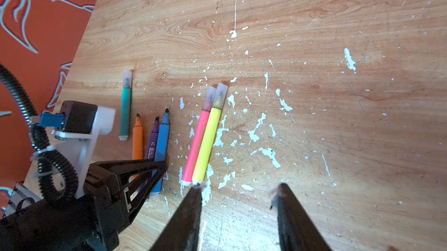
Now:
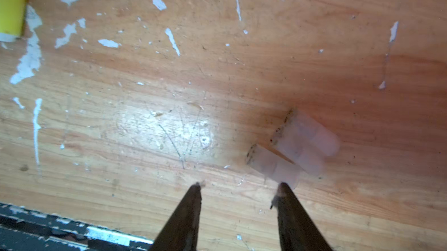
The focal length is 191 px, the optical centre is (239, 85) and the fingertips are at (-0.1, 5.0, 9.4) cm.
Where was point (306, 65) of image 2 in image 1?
[390, 214]
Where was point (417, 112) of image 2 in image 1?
out of view
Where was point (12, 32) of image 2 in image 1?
[202, 180]
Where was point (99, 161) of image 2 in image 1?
out of view
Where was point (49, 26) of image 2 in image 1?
[216, 175]
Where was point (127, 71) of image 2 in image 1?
[257, 207]
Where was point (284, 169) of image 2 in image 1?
out of view
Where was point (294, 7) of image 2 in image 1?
[368, 168]
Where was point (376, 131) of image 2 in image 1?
out of view
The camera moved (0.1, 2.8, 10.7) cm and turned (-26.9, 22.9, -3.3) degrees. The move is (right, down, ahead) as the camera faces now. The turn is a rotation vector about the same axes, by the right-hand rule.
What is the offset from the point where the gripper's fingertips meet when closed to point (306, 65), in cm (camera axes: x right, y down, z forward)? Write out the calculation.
In image 1: (390, 214)
Lens distortion: small, but non-square pixels can throw off triangulation
Depth ~ 13.0 cm
Right of the camera ~ 4.6 cm
Down from the camera ~ -1.2 cm
Offset = (right, down, depth) - fingertips = (4.6, -1.2, 13.0) - (-0.1, 5.0, 9.4) = (4.7, -6.2, 3.6) cm
Would closing now pinch that exact spot? no
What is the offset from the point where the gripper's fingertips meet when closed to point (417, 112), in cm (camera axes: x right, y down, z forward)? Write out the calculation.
In image 1: out of view, so can't triangulate
Depth ~ 12.9 cm
Right of the camera = (x - centre x) * depth / focal length = (417 - 239) * 12.9 / 191 = 12.0 cm
Down from the camera = (y - centre y) * depth / focal length = (112 - 85) * 12.9 / 191 = 1.8 cm
Offset = (right, down, depth) - fingertips = (12.0, 1.8, 12.9) - (-0.1, 5.0, 9.4) = (12.1, -3.2, 3.5) cm
Would closing now pinch that exact spot? no
